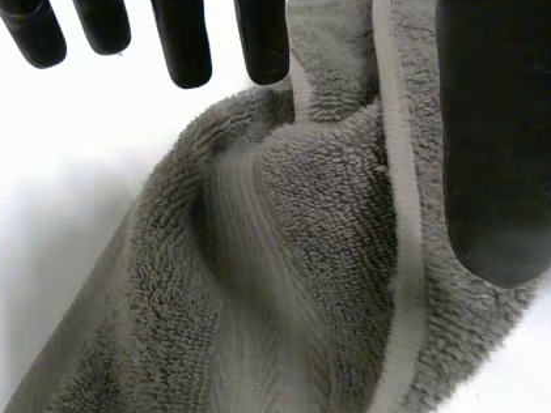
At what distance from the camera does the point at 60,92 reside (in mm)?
298

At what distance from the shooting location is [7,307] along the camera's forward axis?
8.33 inches

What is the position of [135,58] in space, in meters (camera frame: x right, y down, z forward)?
(-0.088, -0.093, 0.317)

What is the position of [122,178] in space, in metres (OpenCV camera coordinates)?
(-0.077, -0.014, 0.258)

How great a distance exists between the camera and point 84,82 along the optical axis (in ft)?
0.992

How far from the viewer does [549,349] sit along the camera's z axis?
19.9 centimetres

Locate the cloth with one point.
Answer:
(275, 327)

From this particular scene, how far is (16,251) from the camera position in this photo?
228 mm

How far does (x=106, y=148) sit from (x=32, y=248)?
67 mm

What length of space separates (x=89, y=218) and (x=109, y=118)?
69mm

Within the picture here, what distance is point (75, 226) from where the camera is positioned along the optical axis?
0.780ft

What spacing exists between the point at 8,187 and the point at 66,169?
0.028 m

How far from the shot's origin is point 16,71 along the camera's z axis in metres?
0.316

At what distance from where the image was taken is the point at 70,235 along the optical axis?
235 mm
